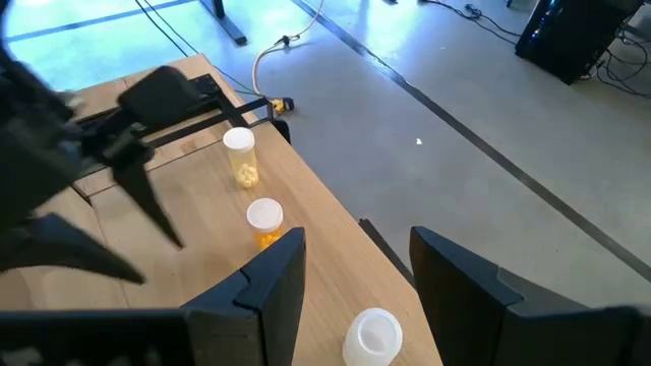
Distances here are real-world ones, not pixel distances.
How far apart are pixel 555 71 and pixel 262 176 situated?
271.3cm

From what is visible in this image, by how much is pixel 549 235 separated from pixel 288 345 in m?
1.756

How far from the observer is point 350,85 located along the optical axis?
2097mm

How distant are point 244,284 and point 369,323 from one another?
15.3cm

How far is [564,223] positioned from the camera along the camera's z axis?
1548 mm

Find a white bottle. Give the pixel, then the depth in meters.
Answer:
(375, 337), 0.197 meters

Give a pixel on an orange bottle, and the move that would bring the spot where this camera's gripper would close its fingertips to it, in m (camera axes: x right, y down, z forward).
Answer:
(265,220), offset (-0.064, 0.012, 0.160)

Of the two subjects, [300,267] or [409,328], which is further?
[409,328]

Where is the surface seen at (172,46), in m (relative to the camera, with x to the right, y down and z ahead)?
(-1.085, -0.931, 2.216)

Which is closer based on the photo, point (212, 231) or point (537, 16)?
point (212, 231)

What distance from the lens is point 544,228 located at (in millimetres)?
1521

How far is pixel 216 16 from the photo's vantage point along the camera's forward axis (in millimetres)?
2484

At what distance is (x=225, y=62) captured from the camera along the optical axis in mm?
2159

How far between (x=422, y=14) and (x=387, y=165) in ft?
5.727

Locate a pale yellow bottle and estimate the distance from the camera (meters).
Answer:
(241, 154), 0.291 meters

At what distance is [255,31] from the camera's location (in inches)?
95.15

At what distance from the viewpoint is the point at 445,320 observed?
0.081 metres

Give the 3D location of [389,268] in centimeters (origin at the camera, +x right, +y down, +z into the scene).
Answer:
(5.1, 7.7, 29.3)

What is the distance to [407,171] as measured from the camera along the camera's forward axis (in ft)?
5.540

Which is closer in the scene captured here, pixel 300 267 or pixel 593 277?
pixel 300 267
